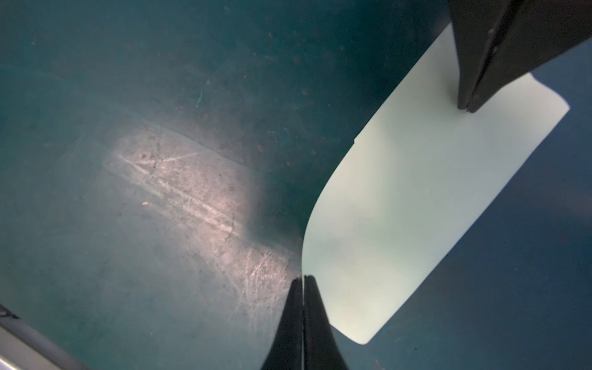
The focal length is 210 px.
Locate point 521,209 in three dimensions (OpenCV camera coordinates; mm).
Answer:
(161, 26, 149)

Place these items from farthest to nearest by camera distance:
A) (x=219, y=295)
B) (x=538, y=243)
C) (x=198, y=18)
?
(x=538, y=243) → (x=219, y=295) → (x=198, y=18)

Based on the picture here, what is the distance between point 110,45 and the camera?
4.24 inches

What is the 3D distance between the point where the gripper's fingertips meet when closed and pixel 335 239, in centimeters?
5.0

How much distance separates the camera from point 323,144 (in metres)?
0.13

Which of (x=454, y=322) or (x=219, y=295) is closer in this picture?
(x=219, y=295)

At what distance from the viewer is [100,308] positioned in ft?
0.41

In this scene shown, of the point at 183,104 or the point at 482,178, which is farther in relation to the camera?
the point at 482,178

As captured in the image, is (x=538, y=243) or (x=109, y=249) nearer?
(x=109, y=249)

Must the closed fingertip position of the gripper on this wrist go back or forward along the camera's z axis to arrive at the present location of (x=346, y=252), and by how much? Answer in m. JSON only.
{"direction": "forward", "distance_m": 0.043}

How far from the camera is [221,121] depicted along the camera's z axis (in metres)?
0.12

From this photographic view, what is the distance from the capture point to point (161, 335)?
0.13 meters

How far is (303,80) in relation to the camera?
121 mm

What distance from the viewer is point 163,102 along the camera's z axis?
114 millimetres

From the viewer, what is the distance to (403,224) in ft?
0.46

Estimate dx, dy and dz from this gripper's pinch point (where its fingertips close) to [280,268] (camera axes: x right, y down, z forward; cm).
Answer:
(-1.0, 0.8, 4.0)

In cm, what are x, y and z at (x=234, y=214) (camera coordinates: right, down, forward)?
(-3.9, 2.4, 12.7)

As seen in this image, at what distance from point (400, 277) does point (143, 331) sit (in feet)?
0.56

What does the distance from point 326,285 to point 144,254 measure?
0.12 m

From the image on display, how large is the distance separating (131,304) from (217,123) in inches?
4.58

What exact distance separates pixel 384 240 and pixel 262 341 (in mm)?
104

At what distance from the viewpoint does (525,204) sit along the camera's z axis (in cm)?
14.9

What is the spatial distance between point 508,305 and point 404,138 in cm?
15.3

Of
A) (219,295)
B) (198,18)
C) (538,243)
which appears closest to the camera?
(198,18)

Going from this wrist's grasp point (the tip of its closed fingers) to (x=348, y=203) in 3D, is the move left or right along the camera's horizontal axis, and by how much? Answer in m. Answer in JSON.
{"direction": "right", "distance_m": 0.034}

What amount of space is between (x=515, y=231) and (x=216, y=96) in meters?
0.22

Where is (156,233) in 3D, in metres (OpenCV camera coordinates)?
(-0.084, 0.034, 0.123)
